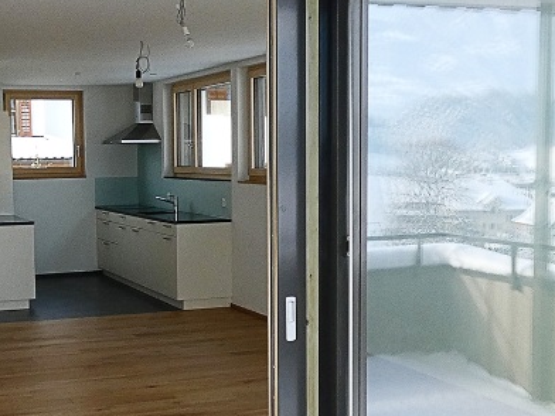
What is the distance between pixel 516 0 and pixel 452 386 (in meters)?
1.28

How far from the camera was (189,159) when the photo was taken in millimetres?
9585

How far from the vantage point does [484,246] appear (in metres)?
3.08

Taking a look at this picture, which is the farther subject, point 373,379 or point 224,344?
point 224,344

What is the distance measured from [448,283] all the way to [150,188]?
300 inches

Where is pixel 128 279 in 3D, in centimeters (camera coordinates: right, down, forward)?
(-158, 76, 953)

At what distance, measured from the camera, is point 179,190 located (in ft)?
31.6

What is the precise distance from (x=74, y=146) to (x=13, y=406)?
5.72 m

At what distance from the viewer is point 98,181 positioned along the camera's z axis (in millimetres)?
10514

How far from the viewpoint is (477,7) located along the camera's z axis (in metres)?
2.98

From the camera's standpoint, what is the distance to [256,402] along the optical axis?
17.4ft

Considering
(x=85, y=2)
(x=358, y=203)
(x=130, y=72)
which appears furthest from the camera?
(x=130, y=72)

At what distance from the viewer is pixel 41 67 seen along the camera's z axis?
27.3 ft

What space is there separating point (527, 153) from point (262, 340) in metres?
4.26

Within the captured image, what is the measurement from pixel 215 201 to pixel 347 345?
6127 mm

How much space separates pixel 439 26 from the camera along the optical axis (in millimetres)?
2923

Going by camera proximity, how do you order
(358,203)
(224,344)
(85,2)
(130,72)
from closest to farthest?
1. (358,203)
2. (85,2)
3. (224,344)
4. (130,72)

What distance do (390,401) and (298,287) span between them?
1.55 feet

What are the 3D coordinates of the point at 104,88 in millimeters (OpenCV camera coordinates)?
(-2023, -1392, 10478)

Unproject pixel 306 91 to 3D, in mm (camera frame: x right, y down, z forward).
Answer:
(87, -363, 2858)

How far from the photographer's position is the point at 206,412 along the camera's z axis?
5070 millimetres

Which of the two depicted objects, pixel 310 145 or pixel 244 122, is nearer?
pixel 310 145

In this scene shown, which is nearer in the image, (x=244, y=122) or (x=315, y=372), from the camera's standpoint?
(x=315, y=372)
